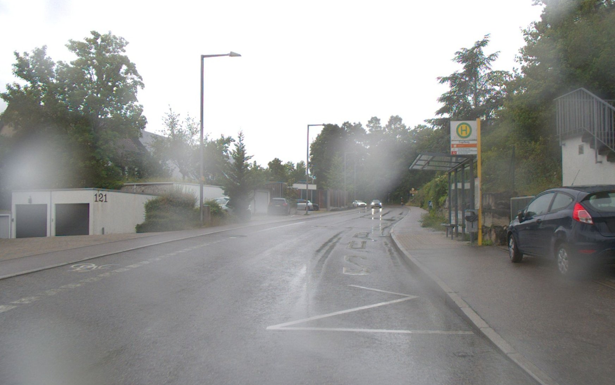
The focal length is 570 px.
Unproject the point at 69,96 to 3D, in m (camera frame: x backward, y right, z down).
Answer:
(-39.24, -16.30, -6.27)

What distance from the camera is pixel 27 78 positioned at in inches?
1420

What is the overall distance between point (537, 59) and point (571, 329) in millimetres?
13410

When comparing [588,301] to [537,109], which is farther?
[537,109]

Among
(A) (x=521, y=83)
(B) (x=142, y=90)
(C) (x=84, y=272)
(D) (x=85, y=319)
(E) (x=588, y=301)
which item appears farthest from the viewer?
(B) (x=142, y=90)

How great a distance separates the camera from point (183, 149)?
45.2 m

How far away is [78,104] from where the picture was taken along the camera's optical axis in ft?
119

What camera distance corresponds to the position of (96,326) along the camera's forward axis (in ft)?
21.8

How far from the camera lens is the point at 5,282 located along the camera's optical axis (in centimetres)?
977

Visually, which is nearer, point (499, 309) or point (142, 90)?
point (499, 309)

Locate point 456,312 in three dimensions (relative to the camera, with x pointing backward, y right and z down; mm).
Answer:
(-7804, 2052, 1569)

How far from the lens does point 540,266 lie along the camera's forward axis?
35.1 feet

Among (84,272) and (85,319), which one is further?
(84,272)

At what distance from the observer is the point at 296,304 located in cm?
828

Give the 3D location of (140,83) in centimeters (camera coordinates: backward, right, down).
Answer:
(-3857, -1127, -696)

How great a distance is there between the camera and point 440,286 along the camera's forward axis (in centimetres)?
933

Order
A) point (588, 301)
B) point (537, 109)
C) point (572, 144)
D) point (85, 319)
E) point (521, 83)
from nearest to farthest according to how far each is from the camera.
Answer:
point (85, 319) < point (588, 301) < point (572, 144) < point (537, 109) < point (521, 83)

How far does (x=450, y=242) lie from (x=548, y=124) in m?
4.37

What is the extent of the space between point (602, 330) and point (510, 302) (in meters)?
1.58

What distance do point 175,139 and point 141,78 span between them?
8.60 meters

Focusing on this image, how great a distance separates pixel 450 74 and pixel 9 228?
1618 inches

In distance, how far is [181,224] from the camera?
25.8 metres

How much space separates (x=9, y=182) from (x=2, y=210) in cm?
671
